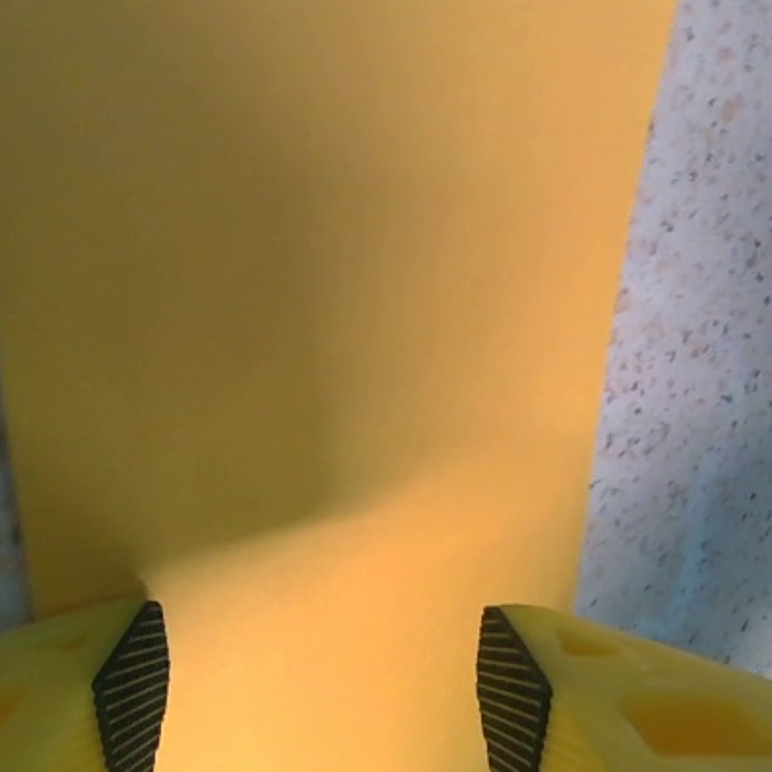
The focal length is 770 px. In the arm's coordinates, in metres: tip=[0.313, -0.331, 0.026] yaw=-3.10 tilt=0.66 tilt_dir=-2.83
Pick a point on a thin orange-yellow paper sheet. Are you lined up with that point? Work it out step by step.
Thin orange-yellow paper sheet: at (305, 185)
Spot straight below the gripper: (260, 582)
Offset right in the image ≈ 0.008 m
Offset up in the image ≈ 0.053 m
Image right, in the arm's axes = (cos(yaw), sin(yaw)) = (cos(-3.10), sin(-3.10)) = (-0.999, -0.042)
Image up, in the arm's axes = (-sin(yaw), cos(yaw)) = (0.042, -0.999)
Move = offset right * image right + offset up * image up = 0.008 * (-0.999, -0.042) + 0.053 * (0.042, -0.999) = (-0.006, -0.053) m
New position = tip + move = (0.313, -0.331) + (-0.006, -0.053) = (0.307, -0.384) m
Length of the move = sqrt((-0.006)^2 + (-0.053)^2) = 0.053 m
Lined up (within 0.02 m)? 0.053 >= 0.02, so no
